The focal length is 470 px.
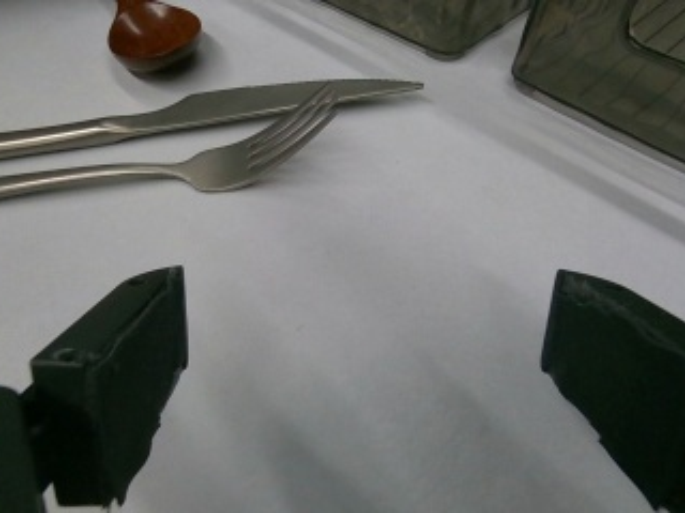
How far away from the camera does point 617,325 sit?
7.2 centimetres

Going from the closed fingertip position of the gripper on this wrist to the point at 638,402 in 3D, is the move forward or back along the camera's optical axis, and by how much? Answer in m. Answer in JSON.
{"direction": "back", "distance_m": 0.044}

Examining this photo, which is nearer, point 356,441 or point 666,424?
point 666,424

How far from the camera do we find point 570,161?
0.170 meters

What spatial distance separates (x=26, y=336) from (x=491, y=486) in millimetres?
132

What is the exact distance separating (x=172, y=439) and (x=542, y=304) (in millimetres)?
107

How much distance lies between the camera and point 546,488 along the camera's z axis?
0.354ft

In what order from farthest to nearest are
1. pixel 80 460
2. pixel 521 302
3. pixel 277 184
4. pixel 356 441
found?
pixel 277 184, pixel 521 302, pixel 356 441, pixel 80 460

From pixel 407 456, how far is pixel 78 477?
0.246 feet

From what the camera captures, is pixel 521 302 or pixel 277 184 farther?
pixel 277 184

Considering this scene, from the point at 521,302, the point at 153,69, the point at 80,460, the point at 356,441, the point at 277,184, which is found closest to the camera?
the point at 80,460

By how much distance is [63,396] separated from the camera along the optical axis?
58 mm

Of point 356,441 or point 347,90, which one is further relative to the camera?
point 347,90

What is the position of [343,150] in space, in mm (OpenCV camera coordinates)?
(0, -40, 175)

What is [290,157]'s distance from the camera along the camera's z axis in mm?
163

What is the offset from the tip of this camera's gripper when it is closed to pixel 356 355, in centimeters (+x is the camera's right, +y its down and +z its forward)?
(0.1, 2.1, 1.5)

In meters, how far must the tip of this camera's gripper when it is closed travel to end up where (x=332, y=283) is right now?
0.029

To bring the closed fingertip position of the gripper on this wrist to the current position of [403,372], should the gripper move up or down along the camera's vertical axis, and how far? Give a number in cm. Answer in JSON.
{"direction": "down", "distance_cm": 2.4}

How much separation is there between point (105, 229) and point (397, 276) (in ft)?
0.325

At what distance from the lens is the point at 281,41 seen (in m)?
0.221

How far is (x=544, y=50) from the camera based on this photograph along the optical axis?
0.177 m

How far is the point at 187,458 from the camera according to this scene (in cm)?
11.2

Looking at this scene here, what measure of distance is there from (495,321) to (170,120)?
0.140 meters

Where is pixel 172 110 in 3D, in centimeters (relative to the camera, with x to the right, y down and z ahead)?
(-6.9, -5.9, 18.5)

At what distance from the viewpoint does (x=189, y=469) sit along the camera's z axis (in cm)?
11.0

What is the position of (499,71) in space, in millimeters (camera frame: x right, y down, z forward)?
(67, -80, 203)

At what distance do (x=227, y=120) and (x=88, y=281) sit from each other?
0.080 metres
